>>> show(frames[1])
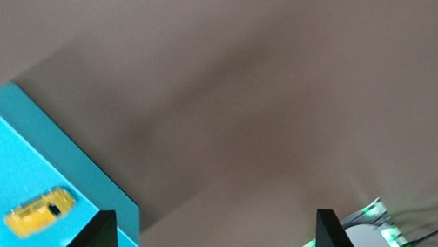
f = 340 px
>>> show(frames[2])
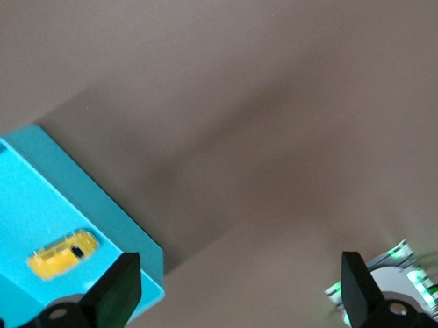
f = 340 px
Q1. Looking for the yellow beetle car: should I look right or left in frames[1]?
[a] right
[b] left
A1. [b]

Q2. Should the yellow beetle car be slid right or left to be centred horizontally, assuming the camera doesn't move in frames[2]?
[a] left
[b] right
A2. [b]

